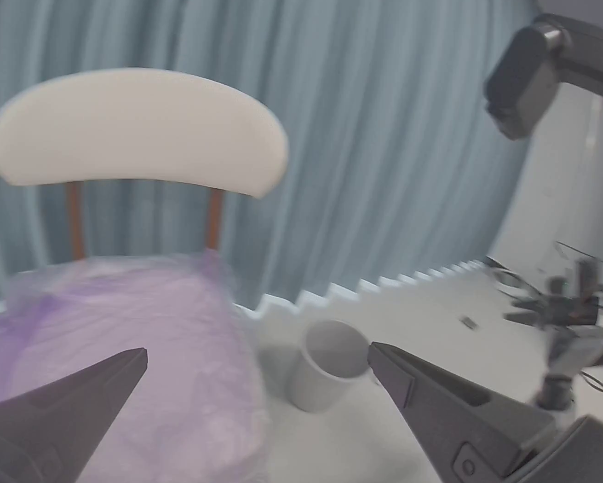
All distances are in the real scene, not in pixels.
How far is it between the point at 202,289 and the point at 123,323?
146 millimetres

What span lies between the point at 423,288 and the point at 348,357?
40.23 inches

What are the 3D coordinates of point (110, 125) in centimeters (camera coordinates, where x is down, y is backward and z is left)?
(-18.7, -27.3, 29.5)

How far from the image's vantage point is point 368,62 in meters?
0.727

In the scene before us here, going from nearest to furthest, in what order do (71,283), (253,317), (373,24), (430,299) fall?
(71,283) < (373,24) < (253,317) < (430,299)

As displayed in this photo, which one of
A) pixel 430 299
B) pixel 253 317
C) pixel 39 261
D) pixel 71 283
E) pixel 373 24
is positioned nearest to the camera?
pixel 71 283

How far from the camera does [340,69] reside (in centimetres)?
68.7

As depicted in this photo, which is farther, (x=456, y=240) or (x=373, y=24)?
(x=456, y=240)

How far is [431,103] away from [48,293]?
1.428 meters

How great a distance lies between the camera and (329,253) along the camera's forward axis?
105.2 centimetres

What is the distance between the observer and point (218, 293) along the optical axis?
391 millimetres

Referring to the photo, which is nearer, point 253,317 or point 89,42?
point 89,42

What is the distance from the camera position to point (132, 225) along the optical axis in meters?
0.594

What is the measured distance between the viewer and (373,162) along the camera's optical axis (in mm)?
889

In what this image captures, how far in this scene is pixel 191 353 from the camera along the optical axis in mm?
280

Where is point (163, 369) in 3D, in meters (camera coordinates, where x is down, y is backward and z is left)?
(0.164, -0.245, 0.165)

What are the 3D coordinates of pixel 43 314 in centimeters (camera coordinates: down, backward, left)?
(11.2, -20.8, 35.9)

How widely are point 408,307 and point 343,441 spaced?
0.873 meters

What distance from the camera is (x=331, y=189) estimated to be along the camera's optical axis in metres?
0.838

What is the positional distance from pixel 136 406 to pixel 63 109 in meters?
0.442

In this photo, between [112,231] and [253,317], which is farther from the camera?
[253,317]

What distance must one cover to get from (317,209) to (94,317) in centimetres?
75.3

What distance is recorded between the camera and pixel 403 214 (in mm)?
1207
